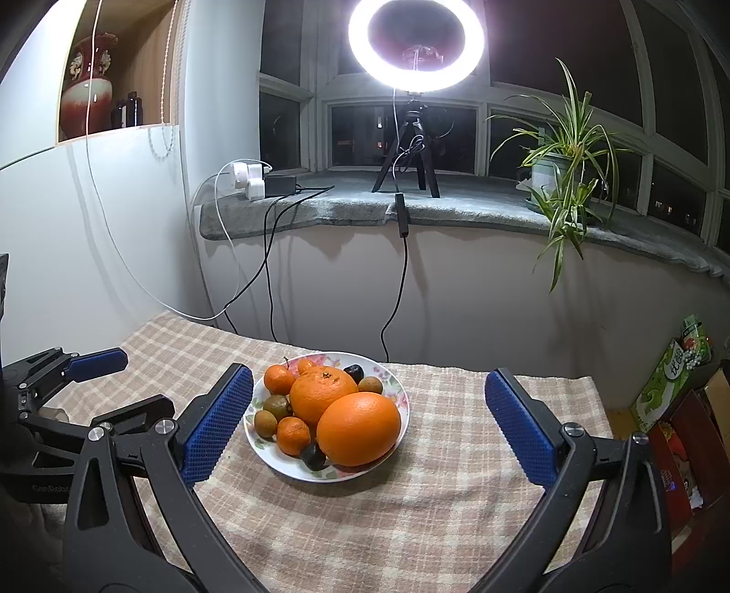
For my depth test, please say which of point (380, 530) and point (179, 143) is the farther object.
point (179, 143)

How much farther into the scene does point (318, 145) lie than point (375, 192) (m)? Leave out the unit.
0.582

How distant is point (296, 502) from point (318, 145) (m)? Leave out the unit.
1.232

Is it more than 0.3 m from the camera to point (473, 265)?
Yes

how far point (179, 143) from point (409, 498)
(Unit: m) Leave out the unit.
0.736

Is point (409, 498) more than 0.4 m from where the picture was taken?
No

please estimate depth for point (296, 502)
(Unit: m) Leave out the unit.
0.203

